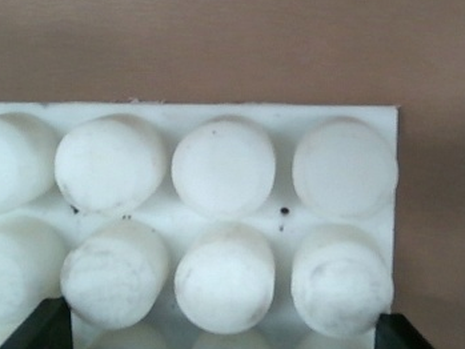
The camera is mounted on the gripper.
How do I reposition the tool tip sideways and up or down so it's aimed at the plate seen at (184, 229), in cm? Format: JSON Count right and down as positive.

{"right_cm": -1.3, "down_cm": -3.1}

Tell me the distance from the viewpoint to the plate seen at (184, 229). Report lengths in cm. Format: JSON

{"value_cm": 14.8}

